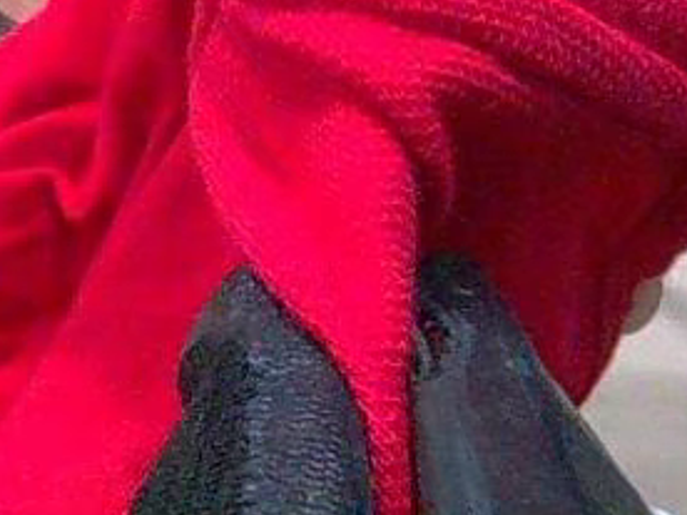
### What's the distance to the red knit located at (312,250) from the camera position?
75 millimetres

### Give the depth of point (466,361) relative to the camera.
70 millimetres

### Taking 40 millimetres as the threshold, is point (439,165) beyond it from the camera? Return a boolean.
true

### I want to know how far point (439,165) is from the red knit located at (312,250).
13 millimetres

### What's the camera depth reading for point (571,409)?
70 millimetres

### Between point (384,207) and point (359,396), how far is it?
15 millimetres

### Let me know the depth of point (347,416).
65 millimetres

